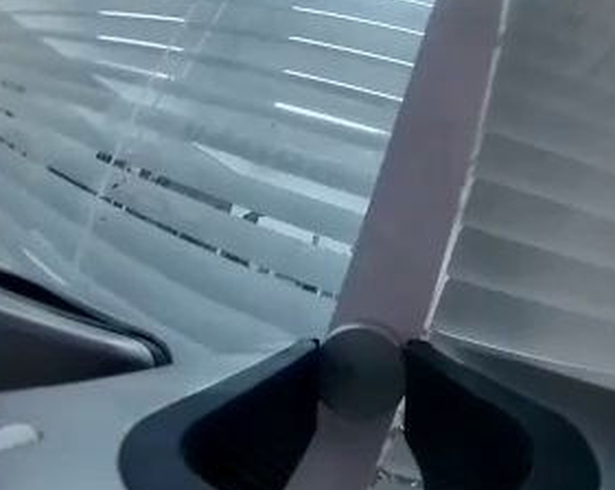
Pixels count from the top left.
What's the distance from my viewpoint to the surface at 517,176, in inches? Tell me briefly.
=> Around 5.0 in.
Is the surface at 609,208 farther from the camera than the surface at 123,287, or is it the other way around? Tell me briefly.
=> It would be the surface at 123,287.
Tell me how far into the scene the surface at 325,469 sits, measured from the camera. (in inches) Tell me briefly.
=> Roughly 4.5 in from the viewpoint.
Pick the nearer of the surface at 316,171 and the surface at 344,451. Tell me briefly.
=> It's the surface at 344,451.
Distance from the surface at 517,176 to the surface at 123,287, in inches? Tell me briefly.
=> Roughly 8.5 in in a straight line.
